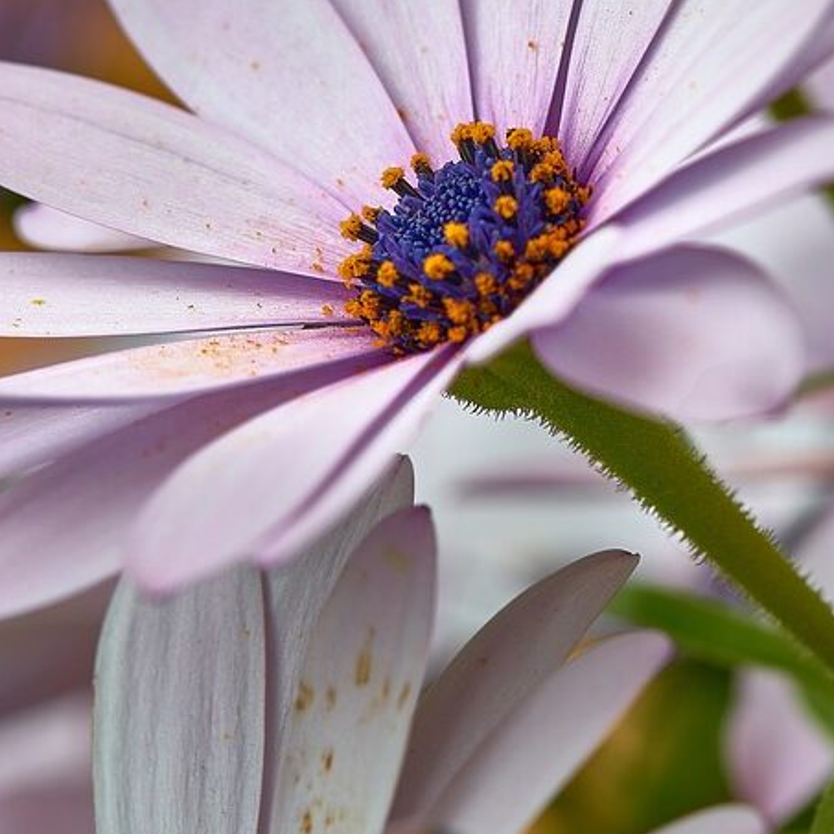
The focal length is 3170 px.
the flower at pixel (405, 124) camera range: 159 mm
sensor-to-flower disc florets distance: 149 mm
the green stem at pixel (790, 606) depth estimate: 144 mm
Distance (the pale lavender petal at pixel (69, 295), the flower disc florets at pixel (463, 238)): 19 mm
